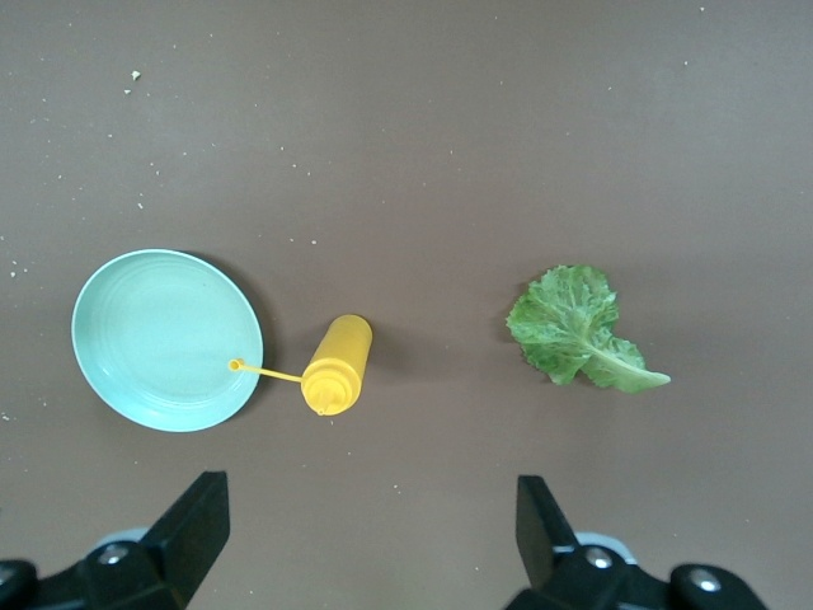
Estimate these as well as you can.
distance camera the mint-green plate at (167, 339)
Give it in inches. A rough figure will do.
21

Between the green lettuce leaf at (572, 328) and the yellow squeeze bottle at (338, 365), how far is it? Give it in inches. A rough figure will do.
10

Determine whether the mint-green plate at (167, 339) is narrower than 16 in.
Yes

